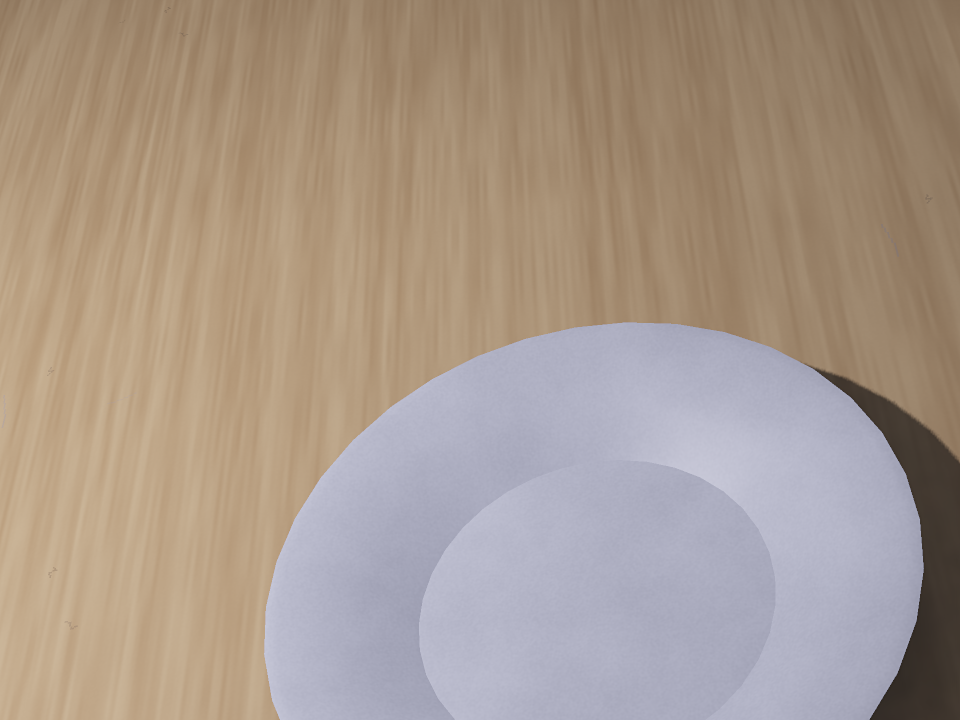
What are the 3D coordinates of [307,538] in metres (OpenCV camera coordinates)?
(-0.041, 0.042, 0.400)

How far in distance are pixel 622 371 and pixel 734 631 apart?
0.249ft

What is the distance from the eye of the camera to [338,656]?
38.0 cm

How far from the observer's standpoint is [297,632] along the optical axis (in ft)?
1.257

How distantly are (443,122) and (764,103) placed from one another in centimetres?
9.9

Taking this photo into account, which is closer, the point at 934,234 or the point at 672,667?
the point at 672,667

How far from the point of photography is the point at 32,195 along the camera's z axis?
1.821ft

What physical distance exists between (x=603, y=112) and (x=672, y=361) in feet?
0.402

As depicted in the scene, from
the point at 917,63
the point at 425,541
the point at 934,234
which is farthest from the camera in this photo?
the point at 917,63

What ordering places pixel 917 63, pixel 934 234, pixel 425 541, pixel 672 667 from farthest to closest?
1. pixel 917 63
2. pixel 934 234
3. pixel 425 541
4. pixel 672 667

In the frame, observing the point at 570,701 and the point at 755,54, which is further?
the point at 755,54

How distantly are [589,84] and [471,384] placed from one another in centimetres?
13.8

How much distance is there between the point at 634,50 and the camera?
1.721 ft

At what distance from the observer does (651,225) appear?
1.538 feet

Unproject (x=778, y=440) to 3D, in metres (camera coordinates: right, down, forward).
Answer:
(0.069, 0.019, 0.391)

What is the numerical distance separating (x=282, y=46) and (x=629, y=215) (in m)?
0.164

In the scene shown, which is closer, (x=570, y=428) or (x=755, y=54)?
(x=570, y=428)

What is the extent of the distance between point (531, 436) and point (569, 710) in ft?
0.249

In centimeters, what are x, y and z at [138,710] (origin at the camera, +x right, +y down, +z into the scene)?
(-8.1, 8.3, 40.0)

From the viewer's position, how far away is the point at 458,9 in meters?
0.565

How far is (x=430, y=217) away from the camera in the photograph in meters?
0.495

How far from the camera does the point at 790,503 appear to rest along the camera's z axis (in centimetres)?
38.2

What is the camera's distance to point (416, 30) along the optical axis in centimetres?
56.3
